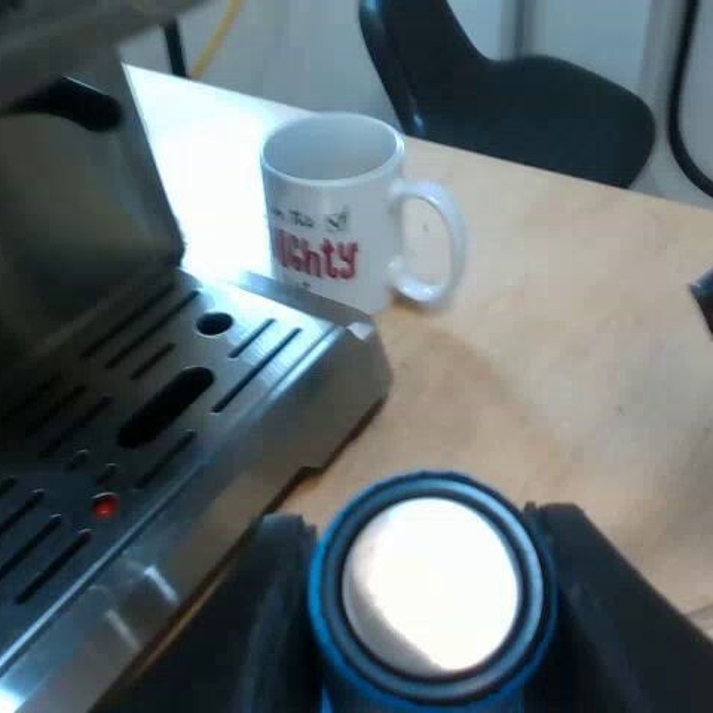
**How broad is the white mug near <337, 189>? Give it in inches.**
4.0in

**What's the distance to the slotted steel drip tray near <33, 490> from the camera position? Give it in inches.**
14.3in

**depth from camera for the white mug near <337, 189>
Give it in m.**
0.467m

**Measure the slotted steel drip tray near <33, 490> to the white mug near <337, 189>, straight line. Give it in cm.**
21.1cm

